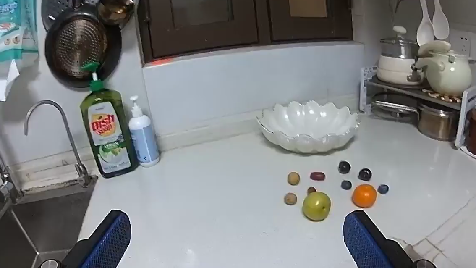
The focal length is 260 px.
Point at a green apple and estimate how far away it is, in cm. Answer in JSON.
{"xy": [317, 202], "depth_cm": 39.8}
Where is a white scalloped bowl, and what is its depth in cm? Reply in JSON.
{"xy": [310, 127], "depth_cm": 77.0}
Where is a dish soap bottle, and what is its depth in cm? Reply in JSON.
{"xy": [103, 115], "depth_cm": 56.2}
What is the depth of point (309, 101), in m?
0.849
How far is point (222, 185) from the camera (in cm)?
54.9
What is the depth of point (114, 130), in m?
0.586
